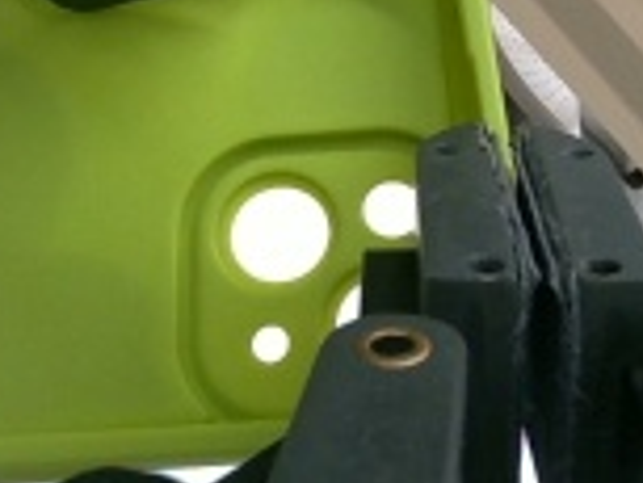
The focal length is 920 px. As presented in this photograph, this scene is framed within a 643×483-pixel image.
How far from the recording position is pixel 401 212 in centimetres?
10.1

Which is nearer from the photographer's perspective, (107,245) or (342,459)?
(342,459)

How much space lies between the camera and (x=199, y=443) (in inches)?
3.67

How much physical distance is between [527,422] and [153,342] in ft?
0.13

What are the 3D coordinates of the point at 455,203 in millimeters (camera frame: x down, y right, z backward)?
(-4, 13, -84)

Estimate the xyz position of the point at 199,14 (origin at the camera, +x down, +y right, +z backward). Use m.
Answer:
(-0.027, -0.014, -0.110)

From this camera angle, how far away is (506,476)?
76mm

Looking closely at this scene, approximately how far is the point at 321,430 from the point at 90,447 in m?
0.04

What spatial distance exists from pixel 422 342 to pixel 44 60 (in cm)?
6.2

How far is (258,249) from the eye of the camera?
10.2 centimetres

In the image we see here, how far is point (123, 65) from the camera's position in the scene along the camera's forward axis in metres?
0.11

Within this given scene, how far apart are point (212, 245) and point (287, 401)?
0.060 ft

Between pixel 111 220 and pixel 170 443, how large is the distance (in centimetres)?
2.5

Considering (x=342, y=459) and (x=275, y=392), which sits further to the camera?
(x=275, y=392)

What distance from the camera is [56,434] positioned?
0.313ft

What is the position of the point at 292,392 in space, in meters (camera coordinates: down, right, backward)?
(0.015, -0.003, -0.097)

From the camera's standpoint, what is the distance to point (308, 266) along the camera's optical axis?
0.330ft

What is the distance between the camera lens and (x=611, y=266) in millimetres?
75

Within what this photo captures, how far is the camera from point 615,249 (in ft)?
0.25
